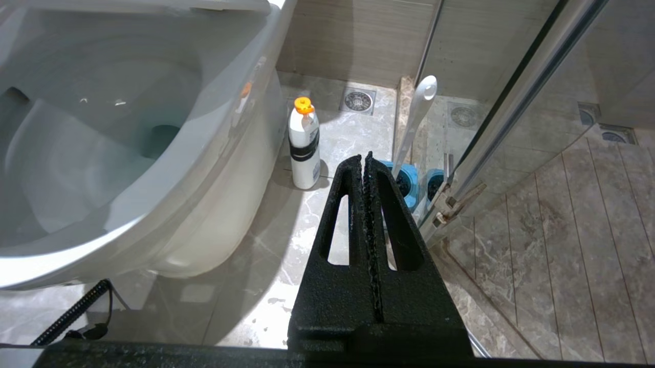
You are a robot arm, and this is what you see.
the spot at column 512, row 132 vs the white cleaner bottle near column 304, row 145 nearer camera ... spot at column 512, row 132
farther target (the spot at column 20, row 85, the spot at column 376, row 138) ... spot at column 376, row 138
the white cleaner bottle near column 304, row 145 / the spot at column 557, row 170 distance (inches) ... 22
